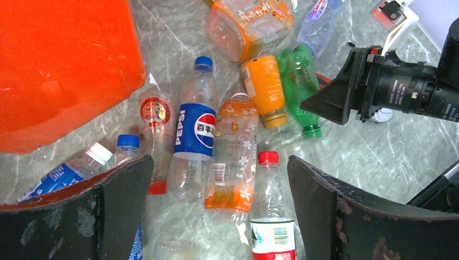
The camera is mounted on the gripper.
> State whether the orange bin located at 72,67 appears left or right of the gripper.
Left.
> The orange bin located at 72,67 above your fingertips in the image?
Yes.
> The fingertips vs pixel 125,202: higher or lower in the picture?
Higher.
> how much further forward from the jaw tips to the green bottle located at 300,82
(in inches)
9.1 inches.
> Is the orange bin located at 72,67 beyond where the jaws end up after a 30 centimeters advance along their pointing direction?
No.
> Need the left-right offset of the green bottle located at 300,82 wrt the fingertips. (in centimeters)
12.4 centimeters to the right.
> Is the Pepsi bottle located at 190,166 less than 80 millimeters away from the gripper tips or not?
No.
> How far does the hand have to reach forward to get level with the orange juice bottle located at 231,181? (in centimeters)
7.3 centimeters.
